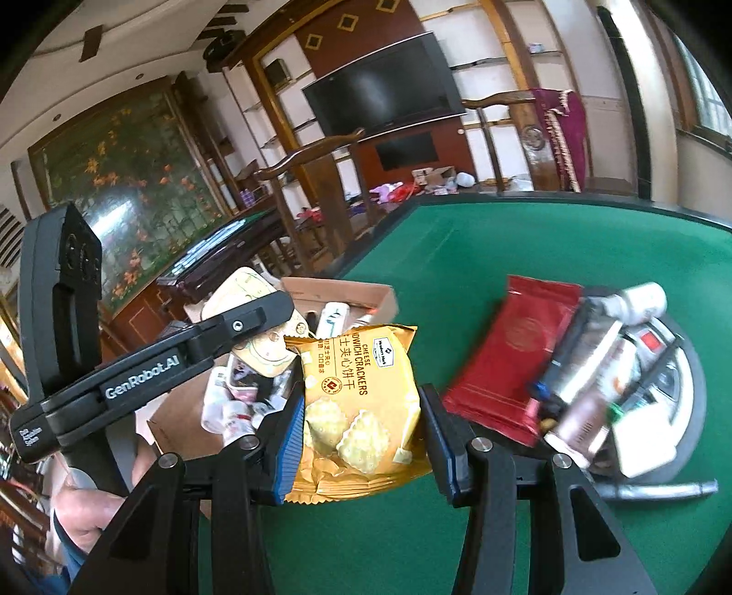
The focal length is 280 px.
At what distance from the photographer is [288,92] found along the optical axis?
1.955 metres

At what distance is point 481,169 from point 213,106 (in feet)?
9.683

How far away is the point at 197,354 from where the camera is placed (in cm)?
11.5

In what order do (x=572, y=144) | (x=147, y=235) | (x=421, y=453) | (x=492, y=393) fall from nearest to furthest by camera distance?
(x=421, y=453) < (x=492, y=393) < (x=572, y=144) < (x=147, y=235)

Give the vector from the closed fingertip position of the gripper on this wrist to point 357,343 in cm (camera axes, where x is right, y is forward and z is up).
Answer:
(-0.3, -1.5, 2.6)

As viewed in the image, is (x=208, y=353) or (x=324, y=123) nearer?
(x=208, y=353)

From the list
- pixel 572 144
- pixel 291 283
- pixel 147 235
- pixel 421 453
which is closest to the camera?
pixel 421 453

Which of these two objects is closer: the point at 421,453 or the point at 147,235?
the point at 421,453

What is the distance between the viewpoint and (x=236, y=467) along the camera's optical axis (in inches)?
2.49

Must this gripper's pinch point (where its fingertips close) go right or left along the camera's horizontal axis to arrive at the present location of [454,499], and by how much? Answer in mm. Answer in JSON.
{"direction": "right", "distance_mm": 24}

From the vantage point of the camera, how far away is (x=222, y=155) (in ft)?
8.462

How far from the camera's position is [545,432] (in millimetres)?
151

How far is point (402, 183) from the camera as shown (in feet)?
7.184

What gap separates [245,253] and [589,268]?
5.438ft

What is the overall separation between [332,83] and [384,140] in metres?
0.672

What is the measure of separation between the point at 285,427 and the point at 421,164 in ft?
7.728

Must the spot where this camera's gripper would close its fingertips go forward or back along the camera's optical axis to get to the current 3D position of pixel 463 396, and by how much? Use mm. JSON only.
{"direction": "forward", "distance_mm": 73}

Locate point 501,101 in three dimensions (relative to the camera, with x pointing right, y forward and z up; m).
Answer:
(0.498, 0.693, 0.768)

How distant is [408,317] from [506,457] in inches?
10.49

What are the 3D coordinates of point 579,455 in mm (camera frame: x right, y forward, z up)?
(140, 125, -89)

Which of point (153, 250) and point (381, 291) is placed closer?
point (381, 291)

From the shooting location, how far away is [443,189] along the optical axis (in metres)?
1.916

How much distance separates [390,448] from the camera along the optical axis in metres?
0.093

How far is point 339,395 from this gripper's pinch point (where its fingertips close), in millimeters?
30

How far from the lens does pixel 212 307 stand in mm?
146

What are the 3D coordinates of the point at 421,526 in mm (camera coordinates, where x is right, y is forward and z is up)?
(40, 150, -141)

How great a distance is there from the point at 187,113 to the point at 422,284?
345.6 cm
